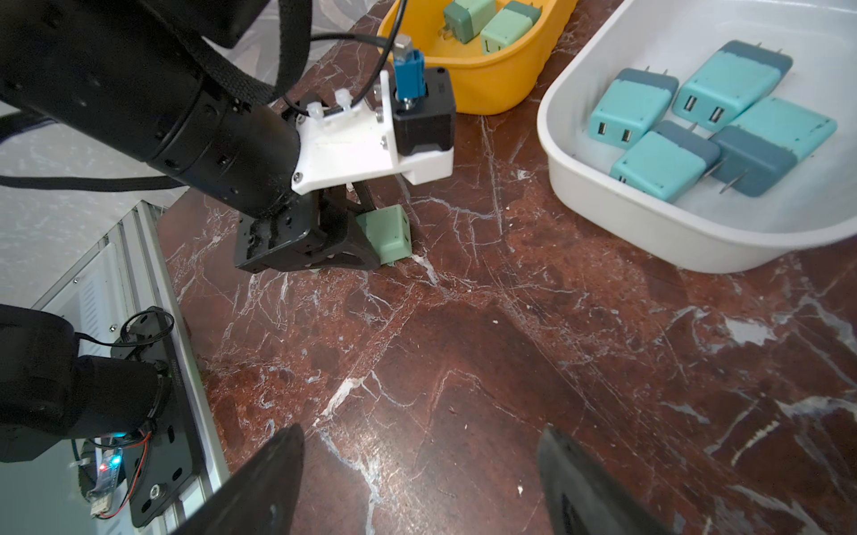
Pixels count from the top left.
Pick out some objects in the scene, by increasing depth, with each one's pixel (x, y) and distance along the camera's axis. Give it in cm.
teal usb charger: [669, 159]; 19.6 cm
teal usb charger: [739, 74]; 20.1 cm
teal usb charger: [636, 100]; 21.9 cm
yellow plastic bin: [494, 83]; 25.5 cm

